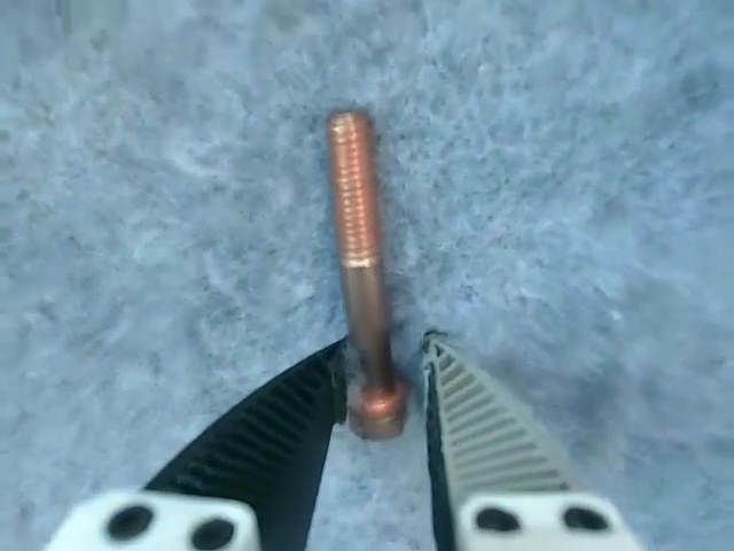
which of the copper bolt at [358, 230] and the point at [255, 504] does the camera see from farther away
The copper bolt at [358, 230]
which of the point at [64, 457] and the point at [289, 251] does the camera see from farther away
The point at [64, 457]
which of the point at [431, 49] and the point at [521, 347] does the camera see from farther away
The point at [521, 347]
